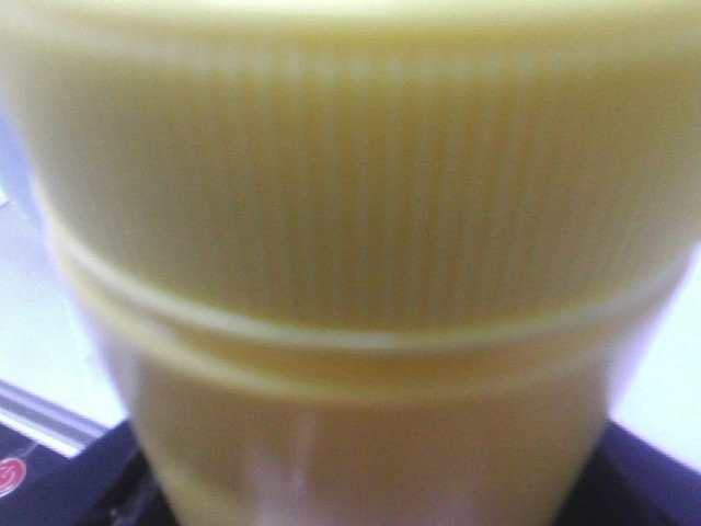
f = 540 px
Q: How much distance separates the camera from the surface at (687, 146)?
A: Roughly 87 millimetres from the viewpoint.
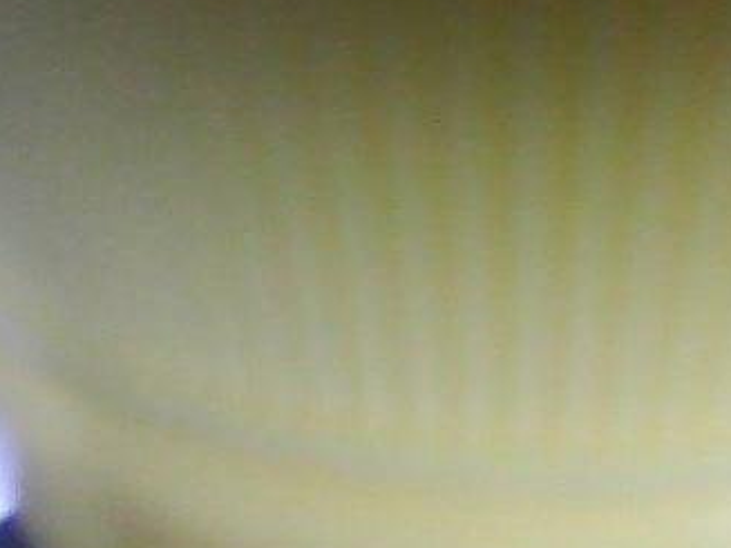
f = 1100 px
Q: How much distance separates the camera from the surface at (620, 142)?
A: Roughly 111 millimetres from the viewpoint.
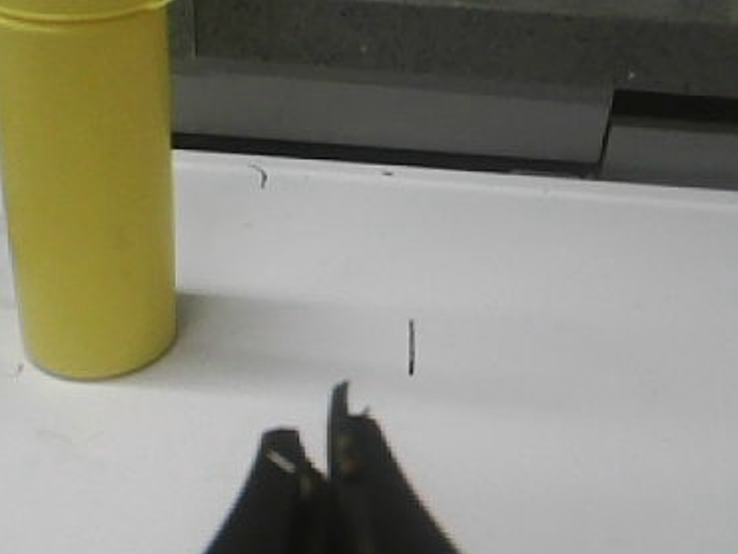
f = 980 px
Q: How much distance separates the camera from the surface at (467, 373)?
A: Roughly 404 millimetres from the viewpoint.
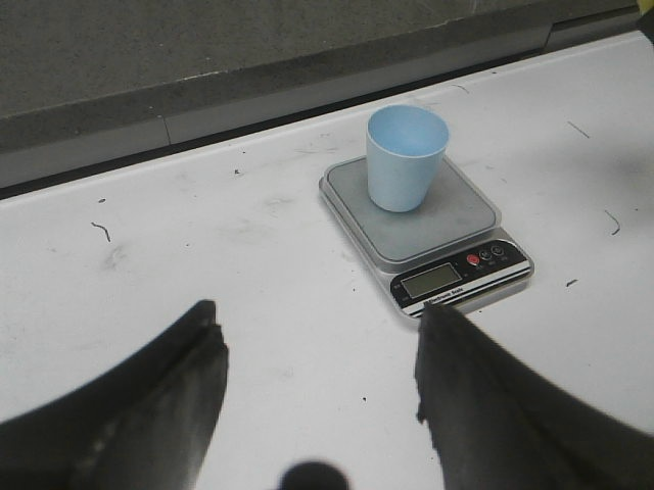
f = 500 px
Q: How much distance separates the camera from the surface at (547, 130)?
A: Roughly 656 millimetres from the viewpoint.
